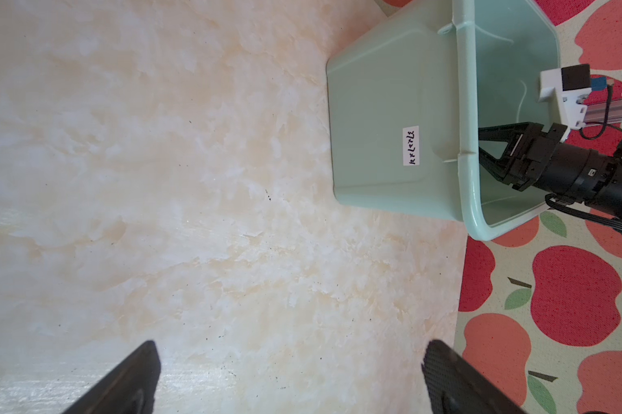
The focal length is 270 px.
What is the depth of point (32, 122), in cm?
20.9
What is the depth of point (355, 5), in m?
0.430
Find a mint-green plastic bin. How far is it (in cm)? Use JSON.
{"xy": [444, 69], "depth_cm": 25.1}
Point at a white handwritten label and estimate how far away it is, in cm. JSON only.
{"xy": [411, 154], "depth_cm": 29.1}
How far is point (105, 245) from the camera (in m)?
0.237
